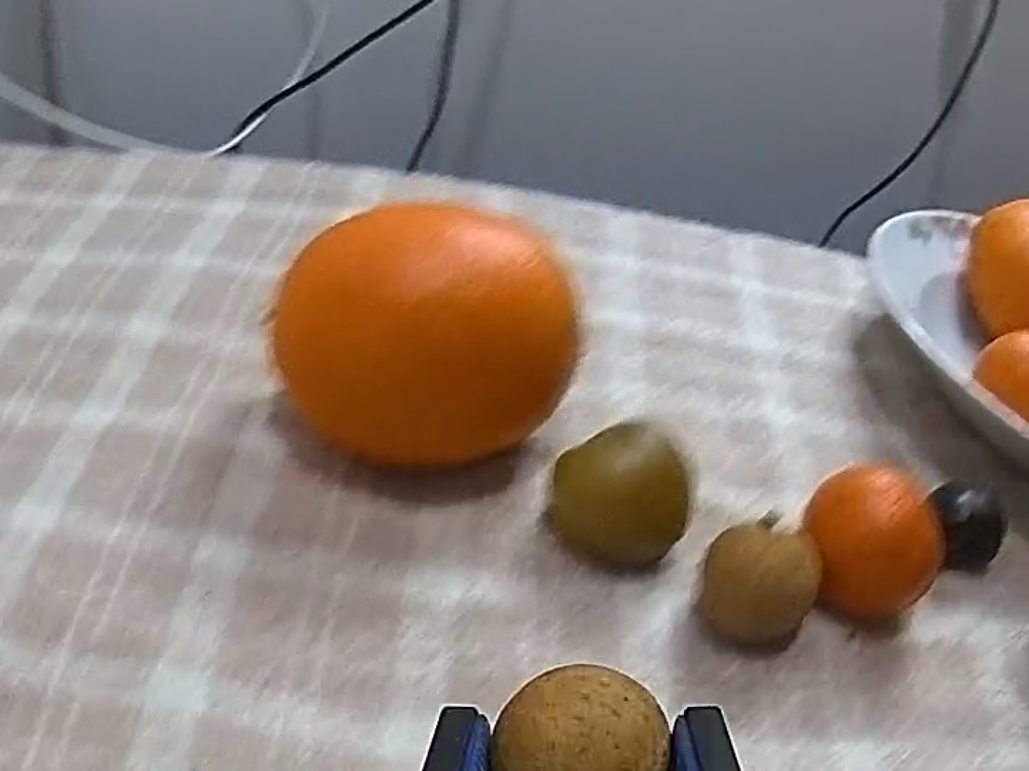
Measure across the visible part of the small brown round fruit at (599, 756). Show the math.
Physical span ≈ 2.3 cm
Opposite edges: (490, 756), (667, 756)
Span in the image = 667 − 490 = 177 px
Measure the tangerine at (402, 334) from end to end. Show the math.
Physical span ≈ 7.1 cm
Opposite edges: (270, 334), (577, 334)
Span in the image = 577 − 270 = 307 px
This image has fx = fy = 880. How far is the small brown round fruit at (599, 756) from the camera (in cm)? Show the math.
Depth = focal length × physical span ÷ span in the image = 880 × 2.3 ÷ 177 = 11.4 cm
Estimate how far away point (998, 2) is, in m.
0.394
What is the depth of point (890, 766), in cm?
18.2
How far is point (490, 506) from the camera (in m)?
0.213
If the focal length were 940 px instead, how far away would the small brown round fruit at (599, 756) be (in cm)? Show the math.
Depth = focal length × physical span ÷ span in the image = 940 × 2.3 ÷ 177 = 12.2 cm
